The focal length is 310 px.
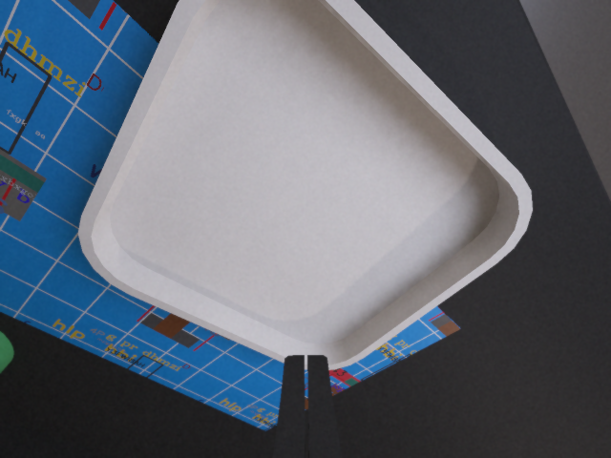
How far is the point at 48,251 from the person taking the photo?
8.52 inches

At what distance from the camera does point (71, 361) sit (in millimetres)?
286

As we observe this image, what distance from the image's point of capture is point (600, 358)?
11.68 inches

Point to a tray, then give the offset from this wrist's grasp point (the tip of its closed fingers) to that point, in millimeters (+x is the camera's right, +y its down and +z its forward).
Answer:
(297, 182), offset (-5, -73, 81)

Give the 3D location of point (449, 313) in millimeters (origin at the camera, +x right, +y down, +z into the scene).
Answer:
(120, 71, 259)

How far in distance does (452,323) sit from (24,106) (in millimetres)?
328

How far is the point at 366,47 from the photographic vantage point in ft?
0.490

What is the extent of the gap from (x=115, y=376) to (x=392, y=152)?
1.065 feet

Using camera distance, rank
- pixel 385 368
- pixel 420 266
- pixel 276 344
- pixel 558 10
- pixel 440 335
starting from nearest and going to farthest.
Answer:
pixel 420 266
pixel 276 344
pixel 440 335
pixel 385 368
pixel 558 10

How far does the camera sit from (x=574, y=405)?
1.125 ft

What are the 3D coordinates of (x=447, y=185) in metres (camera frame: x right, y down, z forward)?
(0.087, -0.027, 0.190)

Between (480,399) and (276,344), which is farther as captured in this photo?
(480,399)

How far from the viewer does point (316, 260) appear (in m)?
0.220

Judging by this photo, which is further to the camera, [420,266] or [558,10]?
[558,10]

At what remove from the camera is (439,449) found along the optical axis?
398 millimetres

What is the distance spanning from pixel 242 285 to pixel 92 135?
133 mm

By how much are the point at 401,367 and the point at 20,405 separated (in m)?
0.398

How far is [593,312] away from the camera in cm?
26.1
